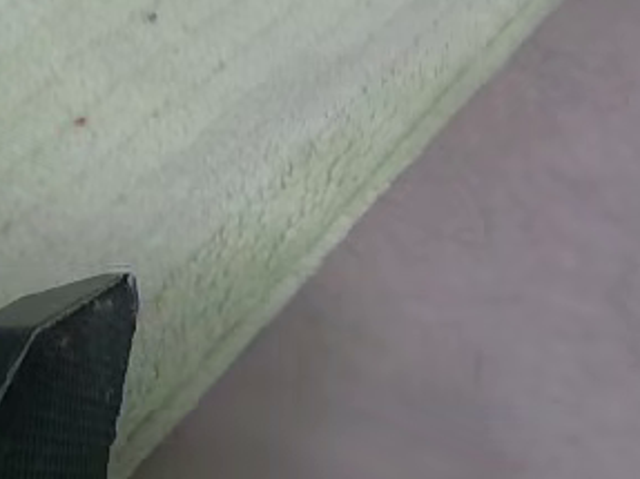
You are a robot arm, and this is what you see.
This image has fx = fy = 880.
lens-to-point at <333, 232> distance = 0.18 metres
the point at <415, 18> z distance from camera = 0.22 metres
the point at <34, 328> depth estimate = 0.08 metres
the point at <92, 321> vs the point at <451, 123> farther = The point at <451, 123>
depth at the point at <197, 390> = 0.16 metres
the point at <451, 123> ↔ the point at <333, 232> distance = 0.05 metres
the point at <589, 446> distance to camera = 0.17 metres
